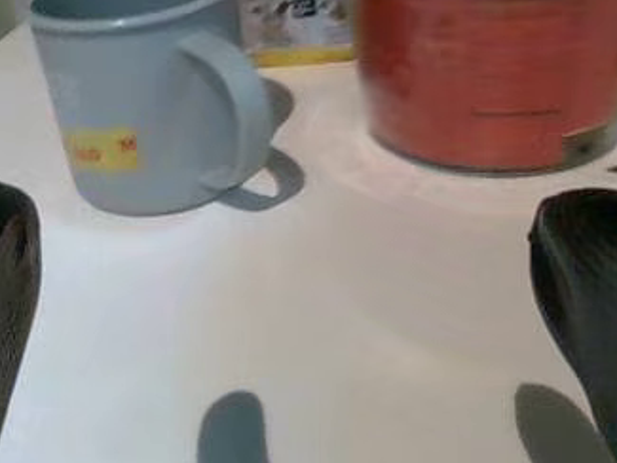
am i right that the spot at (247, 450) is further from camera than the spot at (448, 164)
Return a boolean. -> false
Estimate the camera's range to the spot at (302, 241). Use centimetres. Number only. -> 26.5
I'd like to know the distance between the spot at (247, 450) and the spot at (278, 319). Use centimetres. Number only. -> 4.7
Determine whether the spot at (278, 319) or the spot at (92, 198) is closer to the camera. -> spot at (278, 319)
